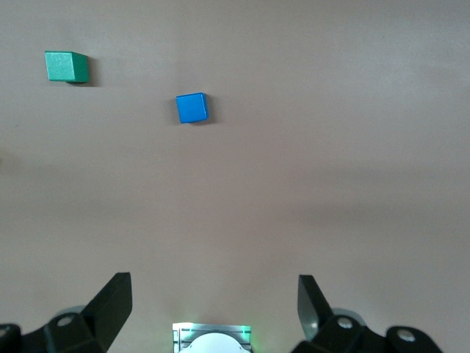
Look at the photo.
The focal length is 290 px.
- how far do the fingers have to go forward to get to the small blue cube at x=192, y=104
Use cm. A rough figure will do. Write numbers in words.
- thirty-eight centimetres
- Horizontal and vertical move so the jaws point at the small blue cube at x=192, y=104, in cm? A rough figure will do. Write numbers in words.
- left: seven centimetres, then up: fifteen centimetres
